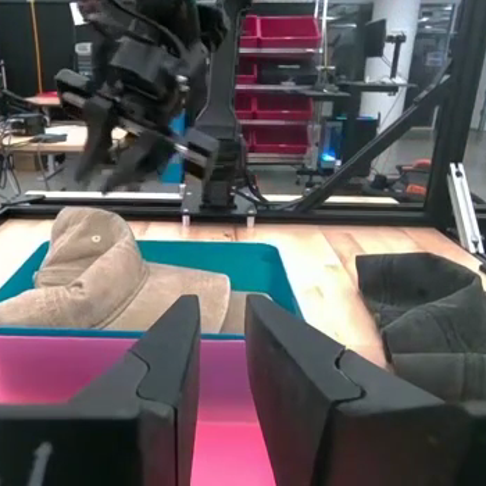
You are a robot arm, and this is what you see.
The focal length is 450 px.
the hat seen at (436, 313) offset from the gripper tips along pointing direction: 23.8 centimetres
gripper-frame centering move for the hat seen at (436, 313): 20.4 centimetres to the right, 13.2 centimetres down
